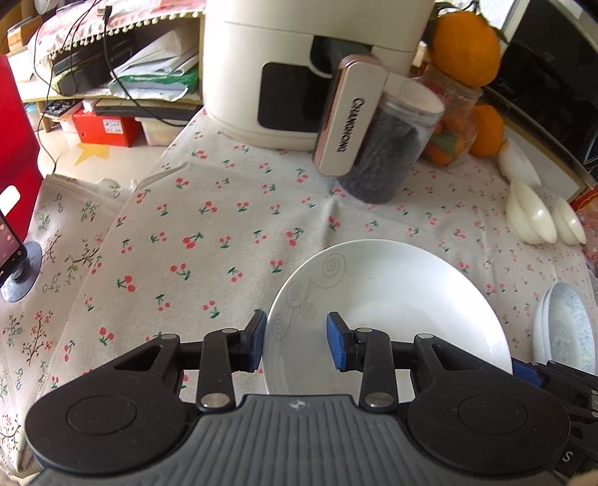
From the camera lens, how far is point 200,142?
285 millimetres

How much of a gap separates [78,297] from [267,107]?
9.60 inches

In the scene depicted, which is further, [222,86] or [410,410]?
[222,86]

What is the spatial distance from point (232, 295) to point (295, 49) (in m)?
0.209

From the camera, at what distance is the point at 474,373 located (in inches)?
2.45

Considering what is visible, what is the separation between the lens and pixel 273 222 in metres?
0.247

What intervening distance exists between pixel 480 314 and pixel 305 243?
157 mm

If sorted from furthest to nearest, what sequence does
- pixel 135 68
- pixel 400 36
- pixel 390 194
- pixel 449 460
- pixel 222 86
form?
pixel 135 68, pixel 390 194, pixel 222 86, pixel 400 36, pixel 449 460

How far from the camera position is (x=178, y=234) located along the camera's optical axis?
0.225m

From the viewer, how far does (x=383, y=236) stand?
0.263 meters

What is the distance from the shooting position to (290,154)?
11.64 inches

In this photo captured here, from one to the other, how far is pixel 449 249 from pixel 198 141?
12.05 inches

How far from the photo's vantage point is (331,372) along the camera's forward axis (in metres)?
0.161

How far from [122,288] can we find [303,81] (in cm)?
23.4

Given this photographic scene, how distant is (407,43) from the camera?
7.73 inches

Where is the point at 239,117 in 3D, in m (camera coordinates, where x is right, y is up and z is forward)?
(-0.059, 0.140, 0.258)

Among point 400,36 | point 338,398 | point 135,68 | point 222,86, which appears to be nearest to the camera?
point 338,398

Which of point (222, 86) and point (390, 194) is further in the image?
point (390, 194)

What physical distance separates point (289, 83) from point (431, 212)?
209 millimetres

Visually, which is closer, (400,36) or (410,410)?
(410,410)

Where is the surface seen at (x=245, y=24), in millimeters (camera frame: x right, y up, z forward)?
(-42, 191, 170)

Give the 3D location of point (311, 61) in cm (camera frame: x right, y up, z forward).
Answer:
(1.2, 16.5, 19.6)

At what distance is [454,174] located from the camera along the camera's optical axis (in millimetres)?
344
